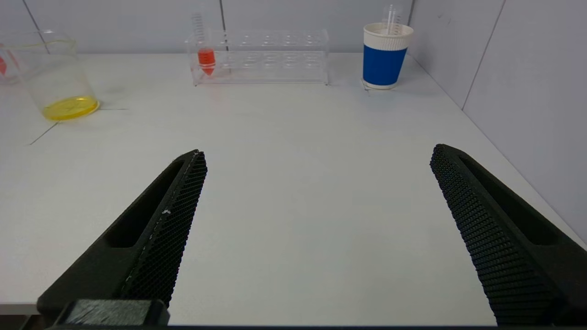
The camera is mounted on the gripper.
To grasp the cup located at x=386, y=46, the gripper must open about 6.3 centimetres.
